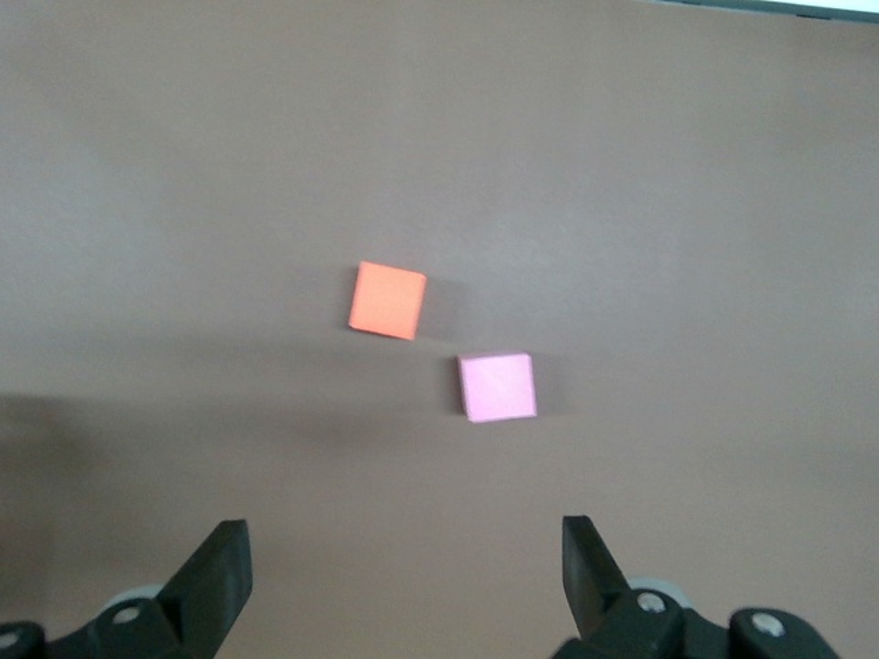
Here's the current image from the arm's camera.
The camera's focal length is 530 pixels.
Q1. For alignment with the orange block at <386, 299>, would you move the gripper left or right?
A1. left

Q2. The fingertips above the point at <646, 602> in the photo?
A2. yes

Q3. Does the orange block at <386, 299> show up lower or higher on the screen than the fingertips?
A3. higher

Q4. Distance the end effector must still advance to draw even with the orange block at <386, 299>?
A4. approximately 335 mm

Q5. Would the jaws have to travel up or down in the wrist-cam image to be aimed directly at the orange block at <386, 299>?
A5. up

